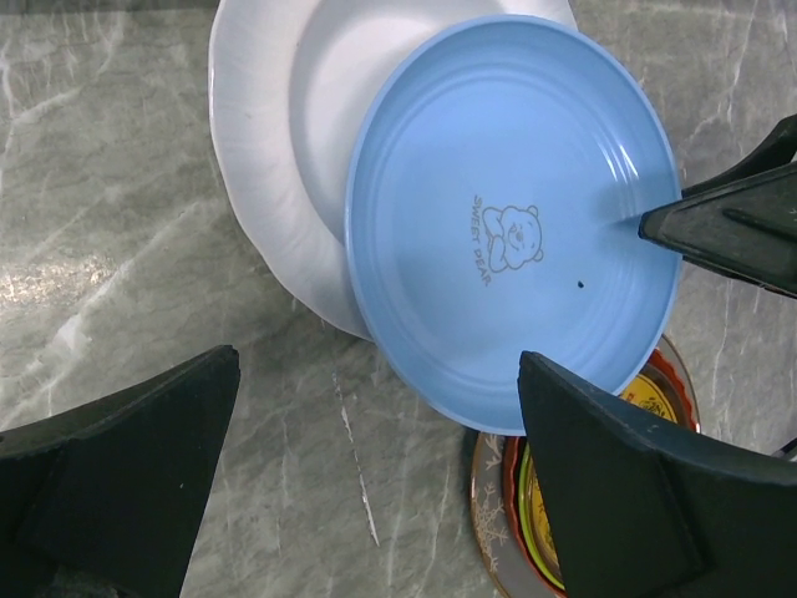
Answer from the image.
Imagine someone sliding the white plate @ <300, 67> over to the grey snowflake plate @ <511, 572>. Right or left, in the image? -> Right.
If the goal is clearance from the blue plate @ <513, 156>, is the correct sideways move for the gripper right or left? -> Left.
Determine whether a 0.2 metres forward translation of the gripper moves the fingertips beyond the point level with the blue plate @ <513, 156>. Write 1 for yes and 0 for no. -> 1
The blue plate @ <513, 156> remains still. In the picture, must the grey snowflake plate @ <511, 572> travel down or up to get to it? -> Up.
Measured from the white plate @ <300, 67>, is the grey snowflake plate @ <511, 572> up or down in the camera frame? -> Down.
